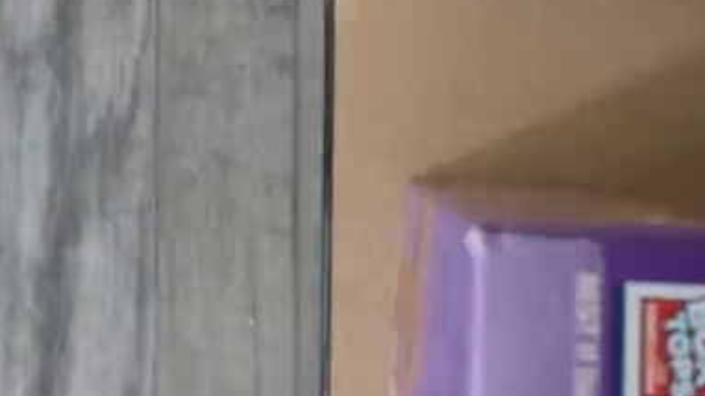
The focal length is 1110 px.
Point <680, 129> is 0.0 cm above the table.
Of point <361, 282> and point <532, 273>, point <532, 273> is higher.
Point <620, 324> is 20.0 cm above the table.
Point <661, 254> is 20.0 cm above the table.
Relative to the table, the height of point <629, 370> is 20.0 cm.
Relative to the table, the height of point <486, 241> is 19.9 cm.
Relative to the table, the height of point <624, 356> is 20.0 cm.
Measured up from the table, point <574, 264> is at 20.0 cm.
